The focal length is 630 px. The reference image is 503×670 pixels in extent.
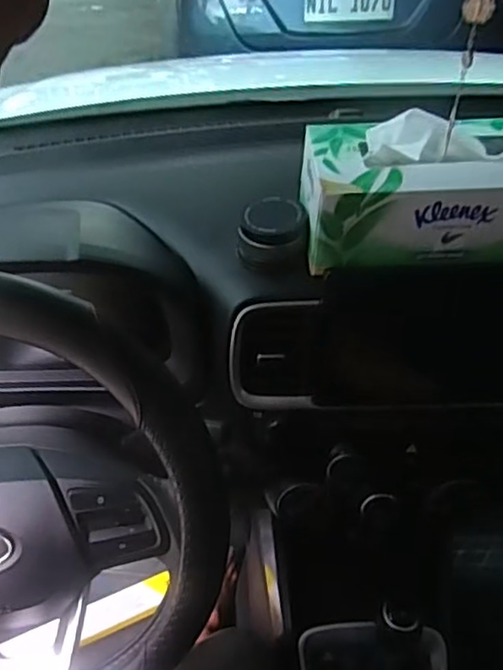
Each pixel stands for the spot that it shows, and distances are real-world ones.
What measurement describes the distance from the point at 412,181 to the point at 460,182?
0.122 ft

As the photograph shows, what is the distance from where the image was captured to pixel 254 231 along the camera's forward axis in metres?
0.574

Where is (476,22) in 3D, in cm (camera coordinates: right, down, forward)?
(77.6, -106.3, 255.5)

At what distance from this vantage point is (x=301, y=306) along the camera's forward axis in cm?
57.5

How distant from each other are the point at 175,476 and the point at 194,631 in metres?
0.125

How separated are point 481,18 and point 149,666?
2.606 m

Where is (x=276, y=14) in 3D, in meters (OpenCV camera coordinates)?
(0.075, -1.150, 2.628)

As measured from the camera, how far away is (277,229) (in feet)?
1.879

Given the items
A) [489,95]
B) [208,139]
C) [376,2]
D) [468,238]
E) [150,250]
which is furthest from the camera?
[376,2]

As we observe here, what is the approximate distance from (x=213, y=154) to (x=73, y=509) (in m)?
0.469

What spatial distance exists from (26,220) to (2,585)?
344mm

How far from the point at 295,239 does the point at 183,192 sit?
16.6 cm

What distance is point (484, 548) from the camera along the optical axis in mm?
1146

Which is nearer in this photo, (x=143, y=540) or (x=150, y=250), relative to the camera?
(x=143, y=540)

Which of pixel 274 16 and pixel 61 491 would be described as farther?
pixel 274 16

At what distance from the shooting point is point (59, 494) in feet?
1.402

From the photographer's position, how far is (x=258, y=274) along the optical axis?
23.36 inches

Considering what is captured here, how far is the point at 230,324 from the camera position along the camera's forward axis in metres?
0.584

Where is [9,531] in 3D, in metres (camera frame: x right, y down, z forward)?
(-0.173, 0.139, 0.419)

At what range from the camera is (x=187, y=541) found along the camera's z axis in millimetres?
429

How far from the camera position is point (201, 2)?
2696 mm

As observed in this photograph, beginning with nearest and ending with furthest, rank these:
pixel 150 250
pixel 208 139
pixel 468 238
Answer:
pixel 468 238 → pixel 150 250 → pixel 208 139
